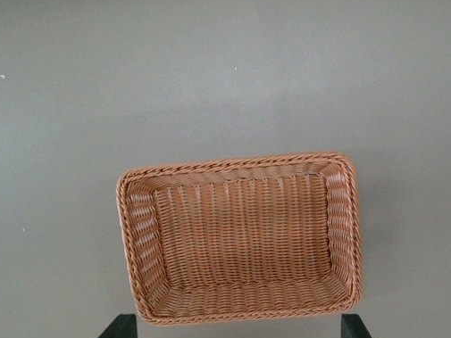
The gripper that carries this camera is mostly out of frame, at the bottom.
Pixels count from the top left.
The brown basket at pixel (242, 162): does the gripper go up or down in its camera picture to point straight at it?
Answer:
up
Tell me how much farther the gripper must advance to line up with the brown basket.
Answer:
333mm
